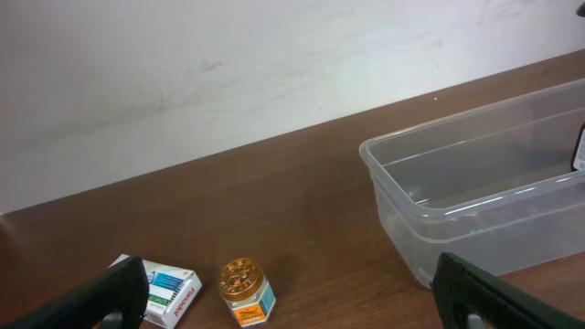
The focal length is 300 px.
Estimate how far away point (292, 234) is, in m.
0.37
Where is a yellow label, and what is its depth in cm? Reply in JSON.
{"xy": [250, 314], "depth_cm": 26.2}
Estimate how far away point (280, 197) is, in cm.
43.9
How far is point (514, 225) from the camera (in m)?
0.22
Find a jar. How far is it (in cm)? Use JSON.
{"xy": [244, 284], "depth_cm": 25.3}
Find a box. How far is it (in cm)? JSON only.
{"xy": [174, 281], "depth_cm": 30.2}
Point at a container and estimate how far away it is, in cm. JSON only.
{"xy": [484, 199], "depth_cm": 20.4}
